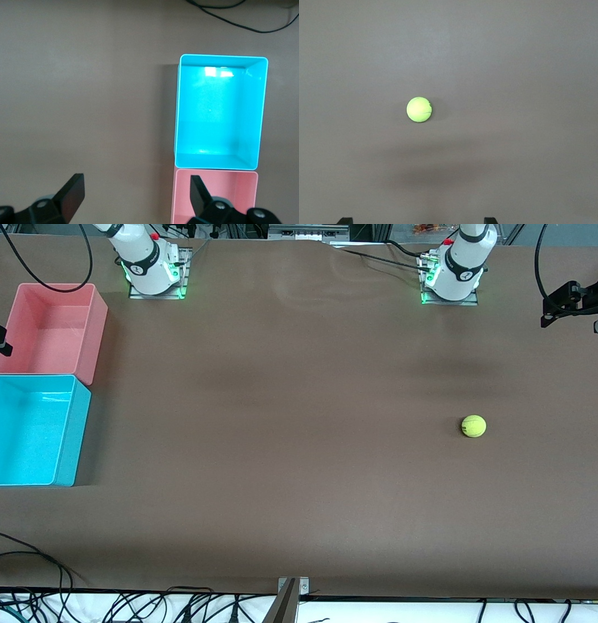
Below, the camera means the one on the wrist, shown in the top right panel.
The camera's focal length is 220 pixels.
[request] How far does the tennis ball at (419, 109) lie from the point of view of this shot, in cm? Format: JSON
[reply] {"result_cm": 57.5}
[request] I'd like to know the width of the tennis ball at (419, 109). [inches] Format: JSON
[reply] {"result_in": 2.7}
